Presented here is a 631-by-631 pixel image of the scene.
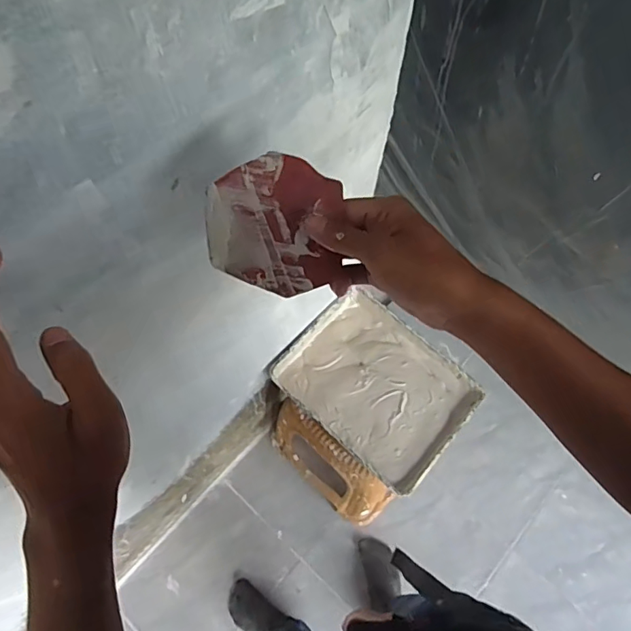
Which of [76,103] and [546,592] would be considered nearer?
[76,103]

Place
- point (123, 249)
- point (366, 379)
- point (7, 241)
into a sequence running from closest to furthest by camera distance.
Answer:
point (7, 241) → point (123, 249) → point (366, 379)

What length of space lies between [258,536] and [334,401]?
1.833 feet

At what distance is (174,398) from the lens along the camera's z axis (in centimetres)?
76.4

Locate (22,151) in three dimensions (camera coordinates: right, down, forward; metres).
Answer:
(-0.173, -0.097, 0.299)

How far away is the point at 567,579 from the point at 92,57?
1.513 meters

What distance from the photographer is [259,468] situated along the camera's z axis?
1430mm

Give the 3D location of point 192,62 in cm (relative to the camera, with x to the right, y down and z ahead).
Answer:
(-8.5, -17.6, 35.1)

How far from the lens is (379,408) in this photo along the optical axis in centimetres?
101.3

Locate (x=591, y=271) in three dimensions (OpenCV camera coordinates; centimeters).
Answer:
(43.7, -6.9, 80.2)

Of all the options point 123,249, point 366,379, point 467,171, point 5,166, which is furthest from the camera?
point 366,379

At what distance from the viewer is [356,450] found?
973 mm

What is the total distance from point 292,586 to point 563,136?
1.184m

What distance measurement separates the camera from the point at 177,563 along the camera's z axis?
1305mm

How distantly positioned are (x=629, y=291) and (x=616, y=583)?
0.911 m

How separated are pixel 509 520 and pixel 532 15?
1211mm

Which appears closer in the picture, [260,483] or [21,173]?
[21,173]

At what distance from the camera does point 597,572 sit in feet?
4.210

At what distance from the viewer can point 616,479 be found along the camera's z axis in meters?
0.355

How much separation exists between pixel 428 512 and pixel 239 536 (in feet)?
1.667

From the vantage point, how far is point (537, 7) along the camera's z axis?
0.543 metres

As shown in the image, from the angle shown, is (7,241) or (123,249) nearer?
(7,241)

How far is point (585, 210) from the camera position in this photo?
0.712 meters
